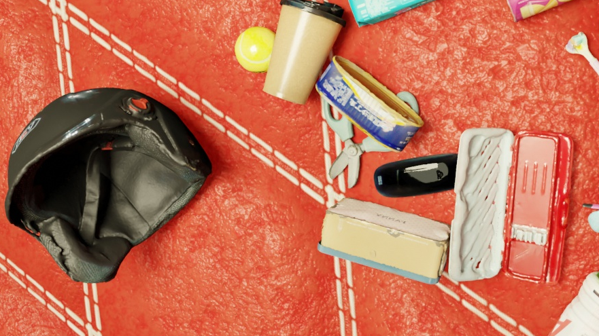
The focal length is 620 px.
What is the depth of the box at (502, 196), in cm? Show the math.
Edges: (523, 131), (523, 280)
Physical span: about 19.1 cm
Apparent span = 280 - 131 = 149 px
Distance = focal length * physical span / apparent span = 620 * 19.1 / 149 = 79.5 cm
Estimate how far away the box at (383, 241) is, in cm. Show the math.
Edges: (323, 220), (446, 256)
Physical span: about 17.2 cm
Apparent span = sqrt((446 - 323)^2 + (256 - 220)^2) = 128 px
Distance = focal length * physical span / apparent span = 620 * 17.2 / 128 = 83.3 cm
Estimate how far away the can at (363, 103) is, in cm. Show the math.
Edges: (325, 69), (412, 137)
Physical span: about 14.4 cm
Apparent span = sqrt((412 - 325)^2 + (137 - 69)^2) = 110 px
Distance = focal length * physical span / apparent span = 620 * 14.4 / 110 = 81.2 cm
